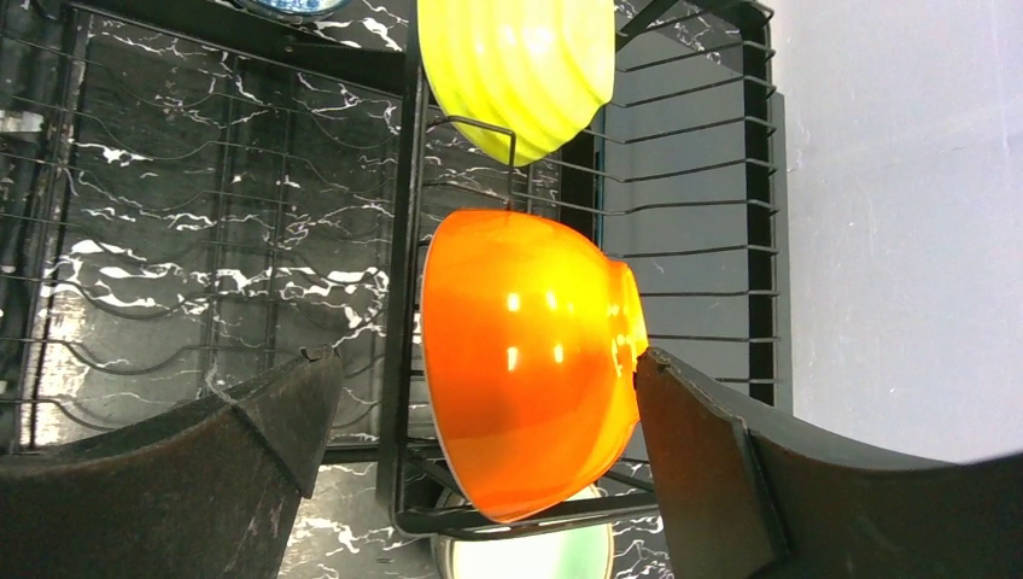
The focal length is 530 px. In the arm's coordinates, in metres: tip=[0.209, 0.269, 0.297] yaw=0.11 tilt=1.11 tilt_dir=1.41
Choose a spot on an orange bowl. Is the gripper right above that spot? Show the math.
Orange bowl: pixel (535, 326)
Spot straight below the gripper: (479, 357)
Gap right in the picture ≈ 0.016 m
Gap up in the picture ≈ 0.009 m
Picture right, in the arm's axes = (cos(yaw), sin(yaw)) = (cos(0.11), sin(0.11)) = (0.994, 0.110)
Picture up, in the arm's axes = (-sin(yaw), cos(yaw)) = (-0.110, 0.994)
Move = gap right × picture right + gap up × picture up = 0.016 × (0.994, 0.110) + 0.009 × (-0.110, 0.994) = (0.015, 0.011) m
Goal = tip + move = (0.209, 0.269) + (0.015, 0.011) = (0.224, 0.280) m
Length of the move = √(0.015² + 0.011²) = 0.019 m
Lined up (within 0.02 m)? 0.019 < 0.02, so yes
